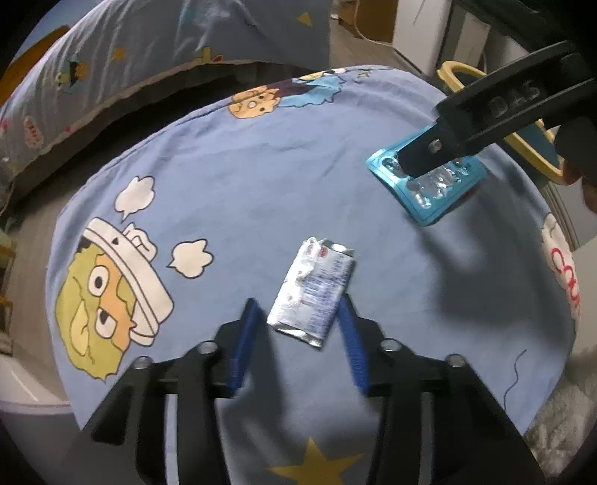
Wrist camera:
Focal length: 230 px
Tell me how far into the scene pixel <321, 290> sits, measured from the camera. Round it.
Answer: roughly 0.12 m
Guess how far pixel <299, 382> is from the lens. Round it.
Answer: roughly 0.11 m
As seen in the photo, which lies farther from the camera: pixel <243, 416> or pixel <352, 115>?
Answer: pixel <352, 115>
